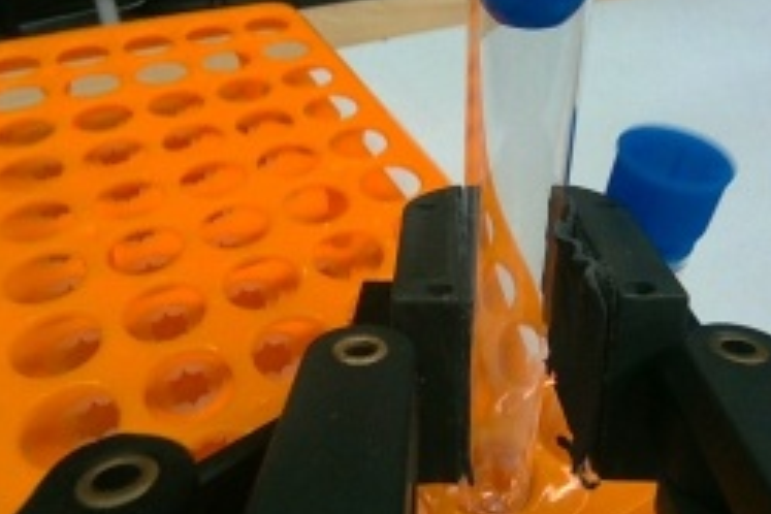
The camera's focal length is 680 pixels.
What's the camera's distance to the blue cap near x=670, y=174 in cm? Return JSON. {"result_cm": 9.1}
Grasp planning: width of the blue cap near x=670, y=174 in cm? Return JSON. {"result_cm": 1.5}
